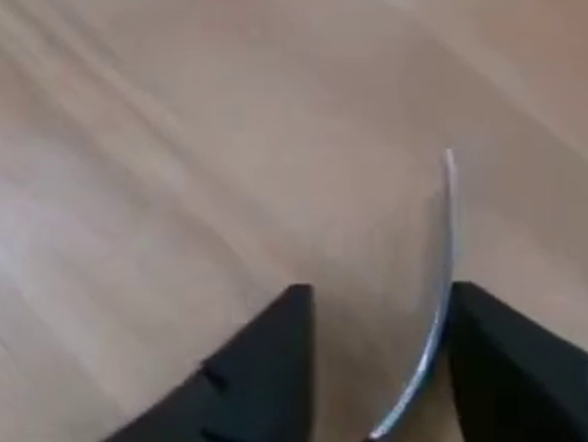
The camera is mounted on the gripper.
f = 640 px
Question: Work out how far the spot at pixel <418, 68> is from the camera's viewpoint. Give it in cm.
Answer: 11.0cm

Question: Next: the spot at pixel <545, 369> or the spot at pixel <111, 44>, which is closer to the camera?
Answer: the spot at pixel <545, 369>

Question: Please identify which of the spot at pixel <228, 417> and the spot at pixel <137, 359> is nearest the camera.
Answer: the spot at pixel <228, 417>

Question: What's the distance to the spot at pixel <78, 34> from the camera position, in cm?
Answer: 11.5cm

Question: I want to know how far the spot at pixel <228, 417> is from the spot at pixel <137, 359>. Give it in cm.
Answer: 4.1cm

